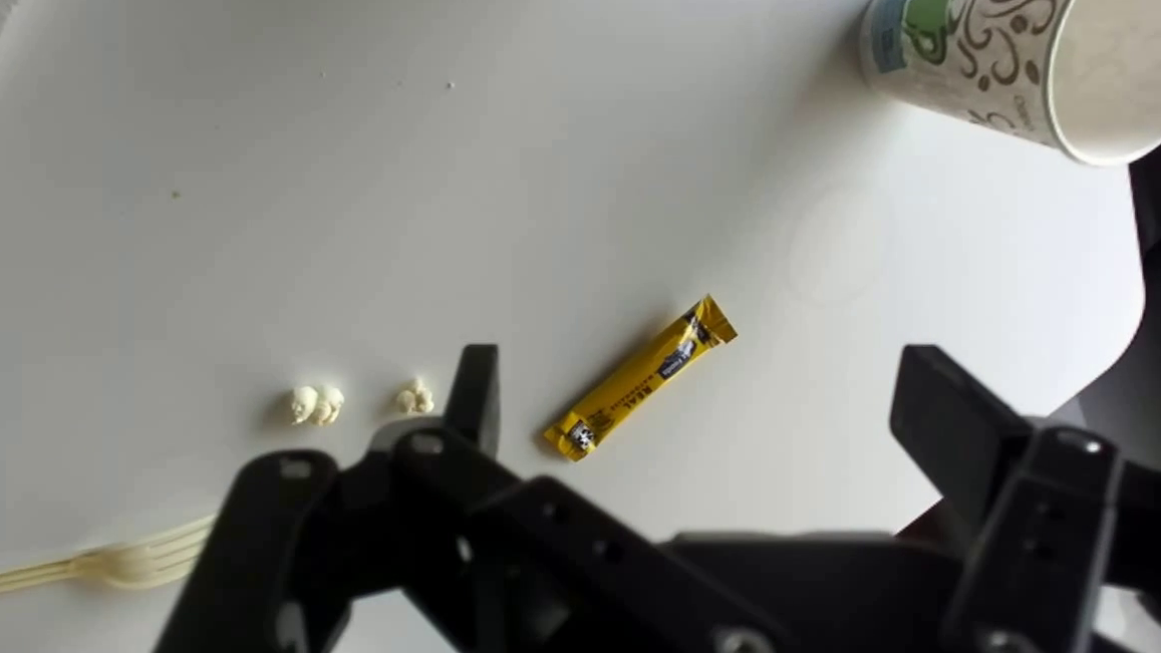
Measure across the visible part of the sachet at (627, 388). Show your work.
Actual span ≈ 11.0 cm
Opposite edges: (553, 449), (724, 312)
Apparent span = sqrt((724 - 553)^2 + (449 - 312)^2) = 219 px
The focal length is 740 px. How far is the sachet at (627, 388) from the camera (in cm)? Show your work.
Depth = focal length * actual span / apparent span = 740 * 11.0 / 219 = 37.2 cm
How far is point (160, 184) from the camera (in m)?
0.28
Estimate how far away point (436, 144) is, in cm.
30.6
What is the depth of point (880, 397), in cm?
45.1
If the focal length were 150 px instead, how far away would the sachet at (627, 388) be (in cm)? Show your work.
Depth = focal length * actual span / apparent span = 150 * 11.0 / 219 = 7.5 cm
